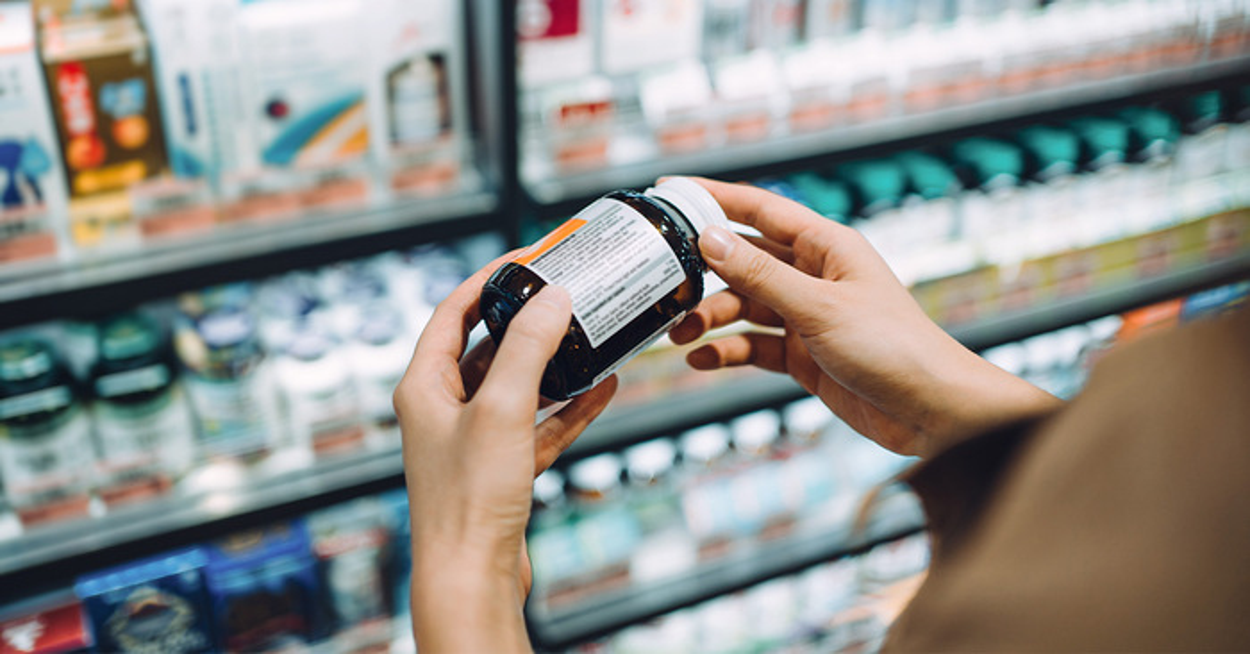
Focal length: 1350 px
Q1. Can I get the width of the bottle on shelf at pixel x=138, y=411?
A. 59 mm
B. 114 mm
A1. A

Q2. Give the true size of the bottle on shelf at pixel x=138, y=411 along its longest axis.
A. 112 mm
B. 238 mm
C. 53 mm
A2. A

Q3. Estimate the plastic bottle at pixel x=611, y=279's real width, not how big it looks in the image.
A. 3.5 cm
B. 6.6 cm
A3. B

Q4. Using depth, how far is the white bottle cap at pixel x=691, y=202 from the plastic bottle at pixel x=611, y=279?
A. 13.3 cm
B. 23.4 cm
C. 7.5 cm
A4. C

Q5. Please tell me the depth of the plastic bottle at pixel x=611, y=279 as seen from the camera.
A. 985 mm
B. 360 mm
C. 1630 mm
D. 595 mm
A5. D

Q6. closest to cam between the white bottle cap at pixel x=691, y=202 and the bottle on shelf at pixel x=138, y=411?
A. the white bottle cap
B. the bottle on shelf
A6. A

